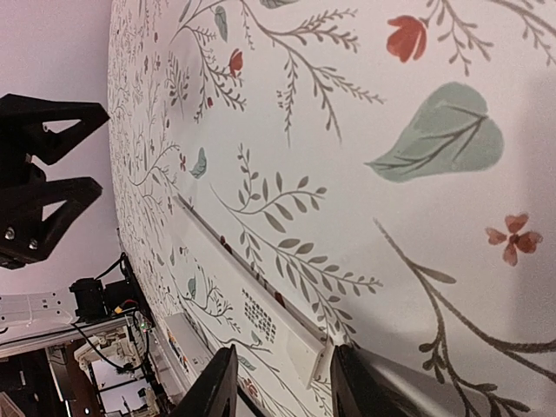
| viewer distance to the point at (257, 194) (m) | 0.12 |
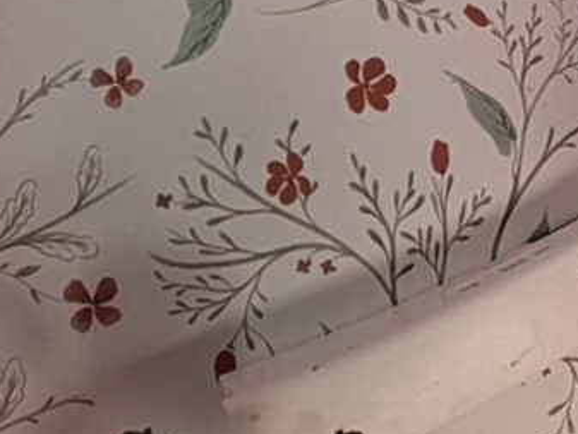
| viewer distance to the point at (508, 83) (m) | 0.17 |
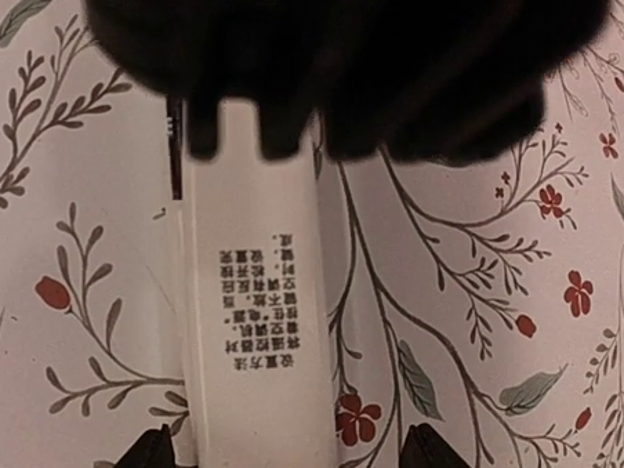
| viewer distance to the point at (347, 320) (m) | 0.13 |
